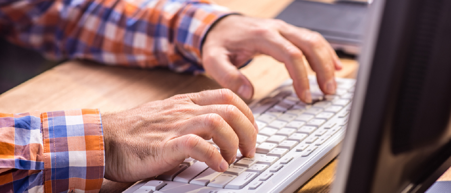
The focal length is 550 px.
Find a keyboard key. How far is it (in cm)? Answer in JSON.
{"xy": [241, 180], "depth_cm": 49.3}
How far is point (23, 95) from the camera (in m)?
0.659
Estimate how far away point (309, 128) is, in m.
0.574
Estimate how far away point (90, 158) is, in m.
0.510
